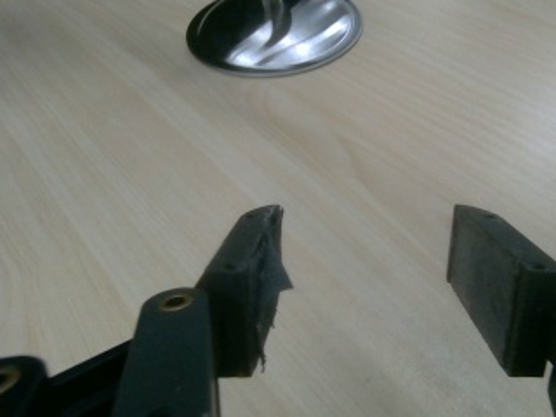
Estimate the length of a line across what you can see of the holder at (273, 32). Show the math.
Real span: about 13.9 cm
Opposite edges: (188, 38), (357, 38)
Span in the image = 357 - 188 = 169 px
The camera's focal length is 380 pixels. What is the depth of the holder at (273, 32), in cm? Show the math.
Distance = focal length * real span / span in the image = 380 * 13.9 / 169 = 31.3 cm
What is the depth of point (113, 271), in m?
0.206
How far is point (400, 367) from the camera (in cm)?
16.9
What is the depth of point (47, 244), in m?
0.218
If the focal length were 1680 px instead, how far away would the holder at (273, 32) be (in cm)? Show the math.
Distance = focal length * real span / span in the image = 1680 * 13.9 / 169 = 138.2 cm
